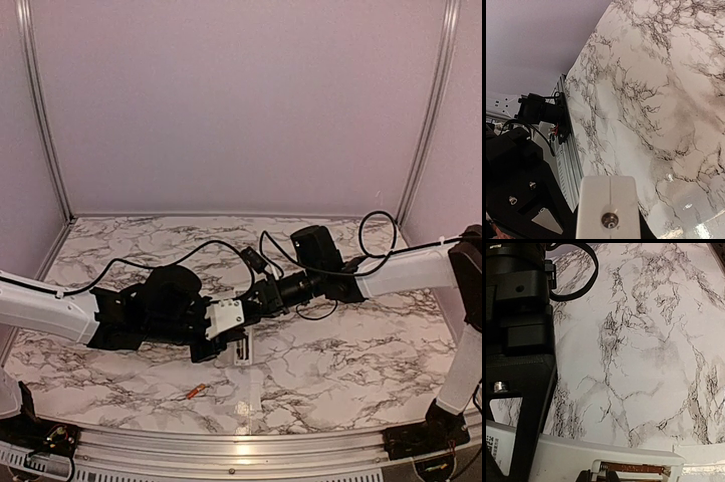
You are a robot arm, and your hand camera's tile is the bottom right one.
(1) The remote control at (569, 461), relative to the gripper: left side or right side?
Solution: left
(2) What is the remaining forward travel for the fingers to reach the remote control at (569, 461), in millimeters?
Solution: approximately 7 mm
